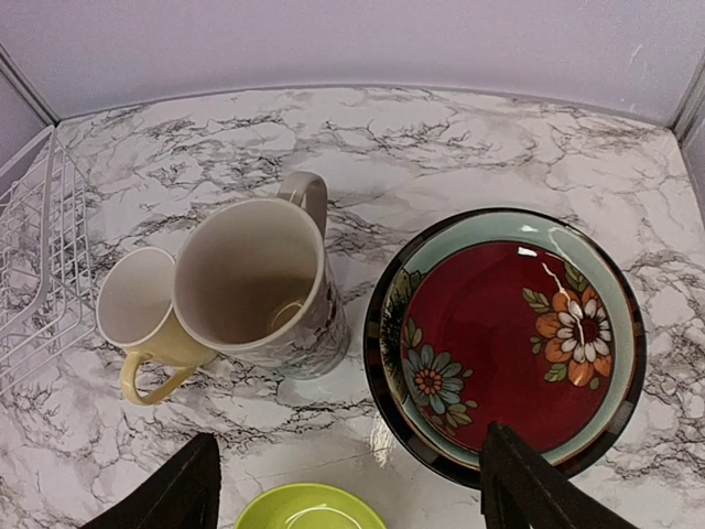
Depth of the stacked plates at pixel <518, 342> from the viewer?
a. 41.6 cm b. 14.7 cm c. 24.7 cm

c

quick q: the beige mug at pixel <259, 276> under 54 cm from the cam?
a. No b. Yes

b

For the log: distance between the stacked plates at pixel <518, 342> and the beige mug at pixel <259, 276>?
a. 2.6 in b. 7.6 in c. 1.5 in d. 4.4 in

b

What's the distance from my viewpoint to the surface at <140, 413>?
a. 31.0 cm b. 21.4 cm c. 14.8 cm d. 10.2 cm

a

